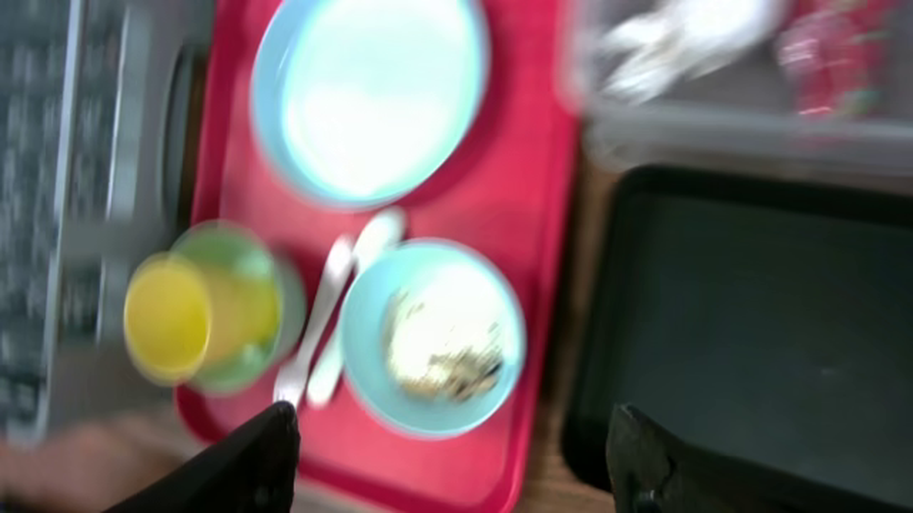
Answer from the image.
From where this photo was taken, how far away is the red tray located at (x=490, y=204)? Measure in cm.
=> Approximately 31.8 centimetres.
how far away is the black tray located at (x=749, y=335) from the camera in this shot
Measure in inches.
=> Close to 10.5 inches.
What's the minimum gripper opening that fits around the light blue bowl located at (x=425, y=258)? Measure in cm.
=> About 12.0 centimetres, judging by the image.
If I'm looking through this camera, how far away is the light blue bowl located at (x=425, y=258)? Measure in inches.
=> 11.4 inches from the camera.
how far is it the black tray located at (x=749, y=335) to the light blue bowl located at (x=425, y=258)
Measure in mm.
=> That's roughly 196 millimetres.
